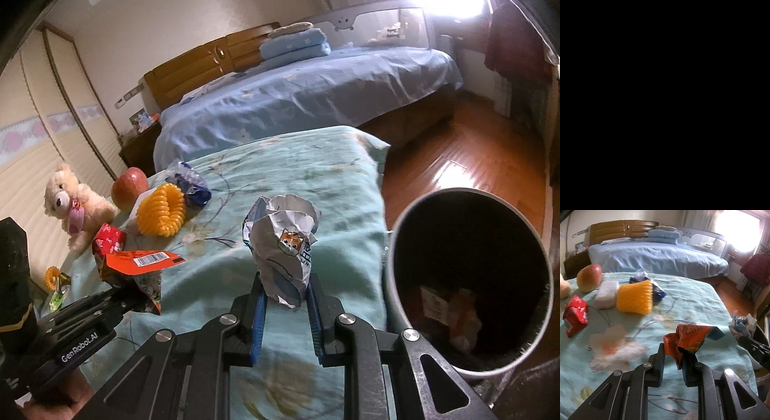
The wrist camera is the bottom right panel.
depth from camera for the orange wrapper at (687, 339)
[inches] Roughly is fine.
3 in.
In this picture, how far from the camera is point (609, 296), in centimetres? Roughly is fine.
19 cm.
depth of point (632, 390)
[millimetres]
47 mm.
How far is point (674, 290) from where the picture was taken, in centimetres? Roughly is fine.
28 cm.
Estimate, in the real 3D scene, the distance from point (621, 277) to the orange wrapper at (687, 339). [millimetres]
310 mm.
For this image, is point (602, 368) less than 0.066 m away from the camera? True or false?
False.
